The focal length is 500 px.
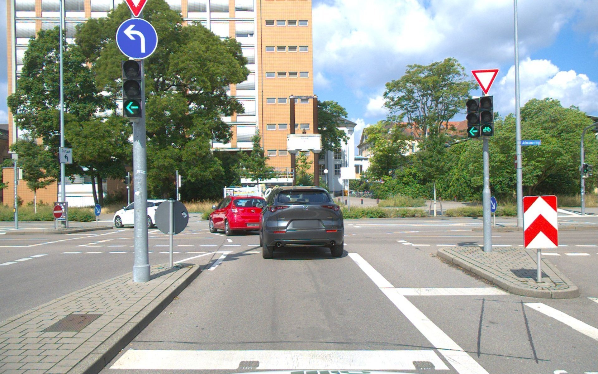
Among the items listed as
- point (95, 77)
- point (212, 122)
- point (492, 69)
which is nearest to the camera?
point (492, 69)

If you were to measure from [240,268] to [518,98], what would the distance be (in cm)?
1454

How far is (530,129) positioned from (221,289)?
33.9 m

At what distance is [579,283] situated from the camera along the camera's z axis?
8.03m

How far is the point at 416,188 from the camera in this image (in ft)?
212

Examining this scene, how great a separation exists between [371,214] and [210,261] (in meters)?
23.6

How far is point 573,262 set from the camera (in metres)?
10.0

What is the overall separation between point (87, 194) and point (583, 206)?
168ft

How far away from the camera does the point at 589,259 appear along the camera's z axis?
33.4 feet

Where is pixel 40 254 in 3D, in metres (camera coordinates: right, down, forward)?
(-6.88, 1.76, 13.11)

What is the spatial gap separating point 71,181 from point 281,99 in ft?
106

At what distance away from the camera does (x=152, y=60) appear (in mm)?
7571

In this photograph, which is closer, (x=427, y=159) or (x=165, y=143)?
(x=427, y=159)

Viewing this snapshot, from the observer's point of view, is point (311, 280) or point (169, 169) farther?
point (169, 169)

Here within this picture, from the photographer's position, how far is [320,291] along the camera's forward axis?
744 cm

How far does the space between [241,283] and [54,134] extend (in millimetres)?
46045

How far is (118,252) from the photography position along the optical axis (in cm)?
1300

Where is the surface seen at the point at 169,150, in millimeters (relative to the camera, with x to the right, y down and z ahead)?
(-12164, -2879, 45473)

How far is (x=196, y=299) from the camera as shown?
23.0 ft

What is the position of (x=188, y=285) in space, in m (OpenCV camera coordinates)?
(-1.78, 1.50, 7.79)

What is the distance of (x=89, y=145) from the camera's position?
137 ft

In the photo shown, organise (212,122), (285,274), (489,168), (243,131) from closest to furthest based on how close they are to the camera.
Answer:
(285,274) → (489,168) → (212,122) → (243,131)

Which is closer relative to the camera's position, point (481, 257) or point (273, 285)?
point (273, 285)
